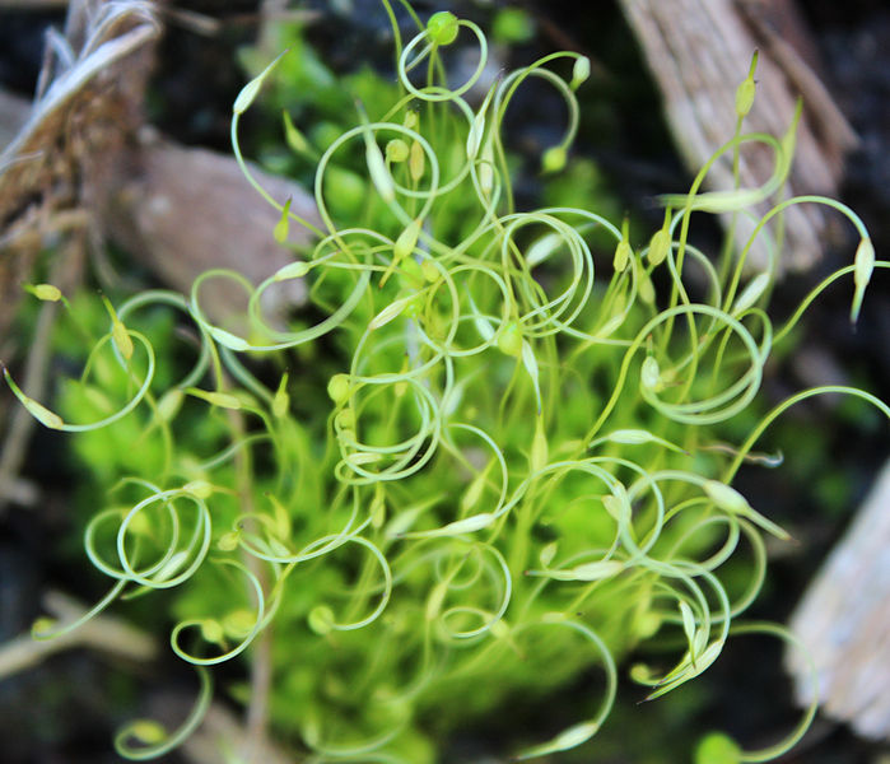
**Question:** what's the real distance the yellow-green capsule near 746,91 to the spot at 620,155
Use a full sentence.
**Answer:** The segment joining the yellow-green capsule near 746,91 and the spot at 620,155 has a length of 0.025m.

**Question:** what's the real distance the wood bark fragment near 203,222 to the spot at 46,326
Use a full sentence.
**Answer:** Measured point to point, the wood bark fragment near 203,222 and the spot at 46,326 are 0.013m apart.

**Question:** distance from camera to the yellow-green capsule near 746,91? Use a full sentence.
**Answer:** Seen from the camera, the yellow-green capsule near 746,91 lies at a depth of 0.064m.

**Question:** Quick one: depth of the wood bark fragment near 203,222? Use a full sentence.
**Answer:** Relative to the camera, the wood bark fragment near 203,222 sits at a depth of 0.083m.

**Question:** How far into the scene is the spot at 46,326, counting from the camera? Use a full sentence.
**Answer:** The distance between the lens and the spot at 46,326 is 0.085m.

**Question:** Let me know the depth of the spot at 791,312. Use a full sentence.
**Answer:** The estimated depth of the spot at 791,312 from the camera is 0.088m.

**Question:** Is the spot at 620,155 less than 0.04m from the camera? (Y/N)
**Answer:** N

